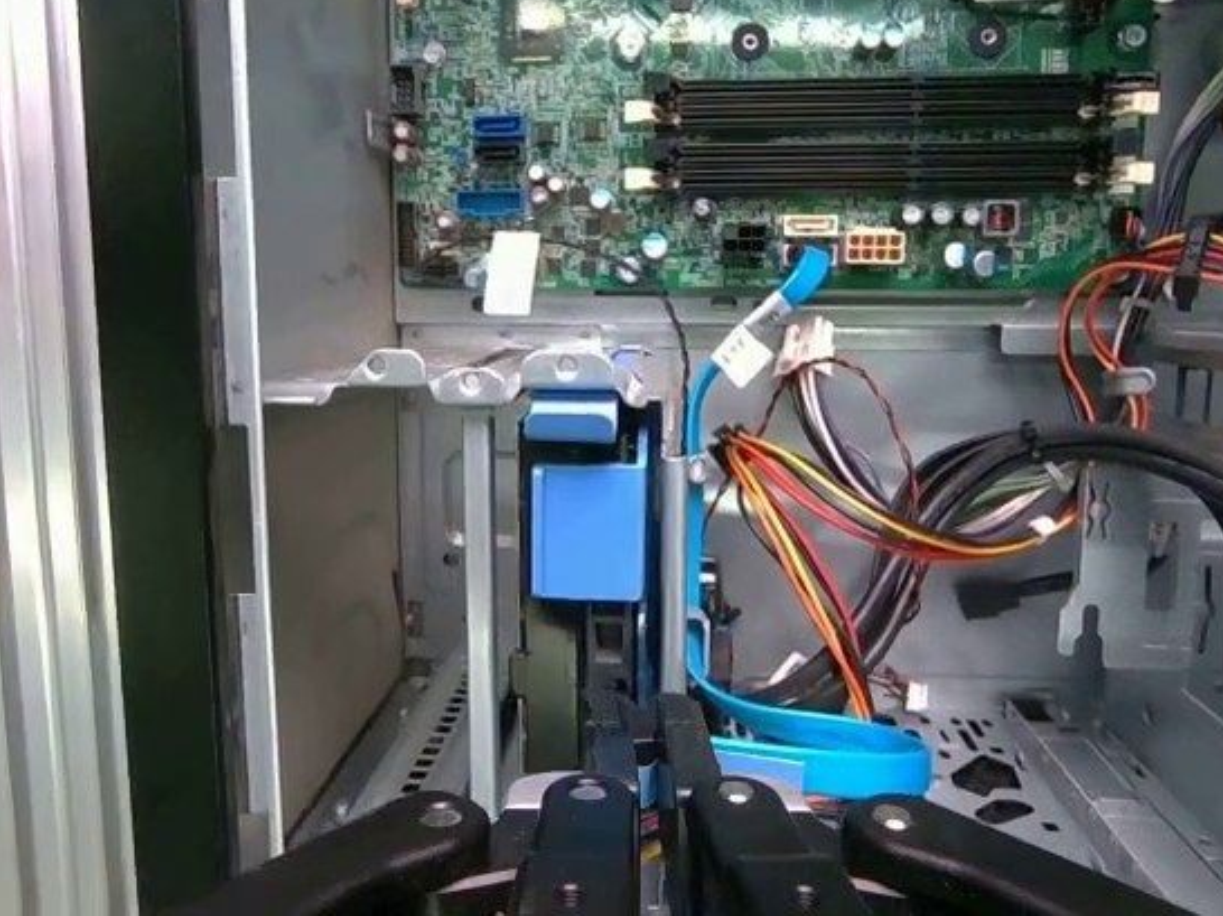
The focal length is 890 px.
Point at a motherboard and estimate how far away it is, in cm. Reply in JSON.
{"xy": [688, 59], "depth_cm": 29.2}
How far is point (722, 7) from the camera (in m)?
0.29
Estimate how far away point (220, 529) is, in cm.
16.3
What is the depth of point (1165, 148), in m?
0.28
